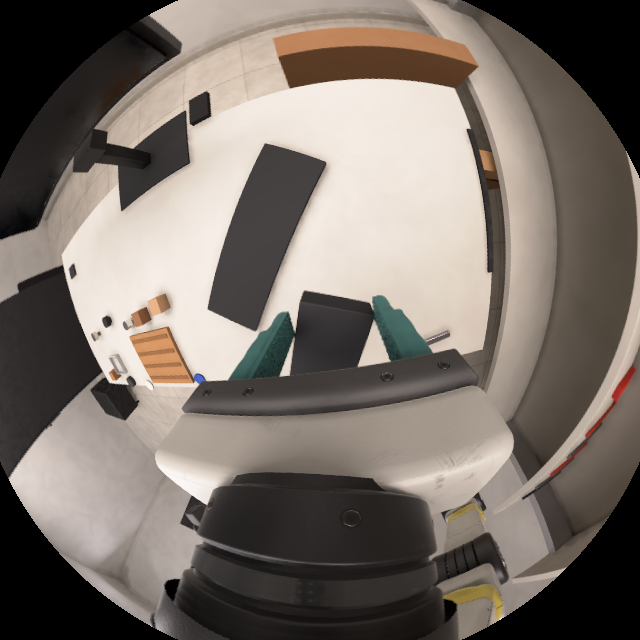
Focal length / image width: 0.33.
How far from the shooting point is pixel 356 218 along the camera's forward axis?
0.420m

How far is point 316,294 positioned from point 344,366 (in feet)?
0.243

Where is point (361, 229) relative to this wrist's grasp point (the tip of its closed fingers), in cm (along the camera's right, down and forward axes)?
(8.1, -19.6, 24.4)

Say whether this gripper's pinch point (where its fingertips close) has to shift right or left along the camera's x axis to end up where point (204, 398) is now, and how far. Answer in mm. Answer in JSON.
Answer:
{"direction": "left", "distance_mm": 57}

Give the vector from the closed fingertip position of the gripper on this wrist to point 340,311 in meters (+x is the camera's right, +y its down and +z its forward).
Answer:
(0.006, -0.004, -0.012)

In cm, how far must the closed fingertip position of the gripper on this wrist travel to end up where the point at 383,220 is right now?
34.3

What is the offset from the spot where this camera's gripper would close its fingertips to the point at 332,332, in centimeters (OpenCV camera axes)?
(0.0, 1.4, -0.2)

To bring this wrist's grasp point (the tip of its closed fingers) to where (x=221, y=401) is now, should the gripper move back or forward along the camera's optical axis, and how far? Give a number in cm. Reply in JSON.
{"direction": "back", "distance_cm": 11.6}

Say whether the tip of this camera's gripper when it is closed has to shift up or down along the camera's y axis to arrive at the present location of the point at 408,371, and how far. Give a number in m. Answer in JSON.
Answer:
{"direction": "down", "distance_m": 0.021}

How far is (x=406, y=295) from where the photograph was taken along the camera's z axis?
482 mm

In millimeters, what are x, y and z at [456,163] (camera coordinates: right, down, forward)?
(332, -381, 336)

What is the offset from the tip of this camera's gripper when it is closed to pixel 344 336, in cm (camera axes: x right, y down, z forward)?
(1.1, 1.8, -0.1)

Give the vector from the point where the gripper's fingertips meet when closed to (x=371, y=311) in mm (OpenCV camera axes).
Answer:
(34, -4, -7)

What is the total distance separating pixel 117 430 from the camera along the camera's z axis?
2131mm

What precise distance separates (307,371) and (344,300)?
7.9cm

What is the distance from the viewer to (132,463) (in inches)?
84.27

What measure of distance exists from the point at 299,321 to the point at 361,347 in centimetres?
6.1

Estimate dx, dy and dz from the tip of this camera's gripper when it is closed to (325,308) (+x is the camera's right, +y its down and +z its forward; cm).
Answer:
(-0.6, -0.6, -1.3)

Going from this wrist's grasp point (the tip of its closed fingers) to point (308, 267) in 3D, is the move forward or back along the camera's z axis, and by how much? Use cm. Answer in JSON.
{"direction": "forward", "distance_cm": 28.6}

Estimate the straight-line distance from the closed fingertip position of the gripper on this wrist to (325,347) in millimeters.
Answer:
29
